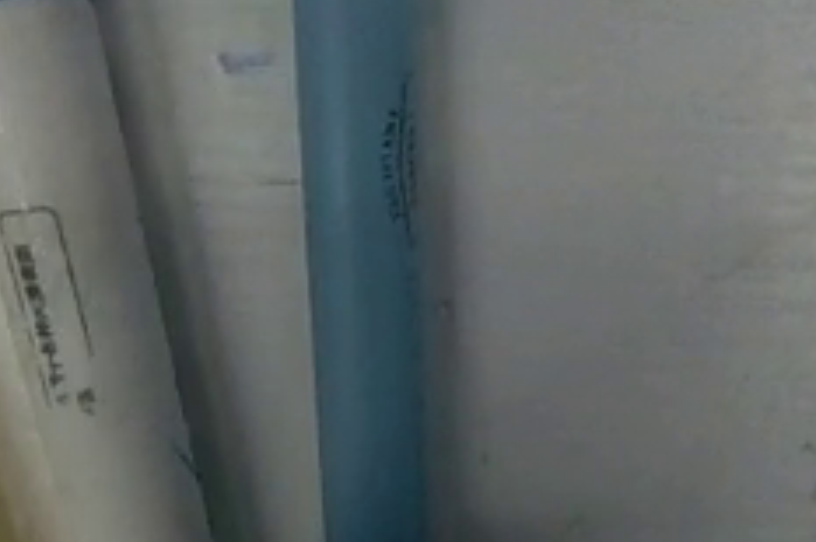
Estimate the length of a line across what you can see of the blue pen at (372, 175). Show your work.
Real size ~ 1.0 cm
Edges: (304, 179), (412, 174)
Apparent size = sqrt((412 - 304)**2 + (179 - 174)**2) = 108 px
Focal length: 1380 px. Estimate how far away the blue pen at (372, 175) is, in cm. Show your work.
Distance = focal length * real size / apparent size = 1380 * 1.0 / 108 = 12.8 cm
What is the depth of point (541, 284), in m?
0.14
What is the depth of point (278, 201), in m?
0.14
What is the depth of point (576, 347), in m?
0.14
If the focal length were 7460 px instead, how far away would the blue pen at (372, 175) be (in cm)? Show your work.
Distance = focal length * real size / apparent size = 7460 * 1.0 / 108 = 69.1 cm
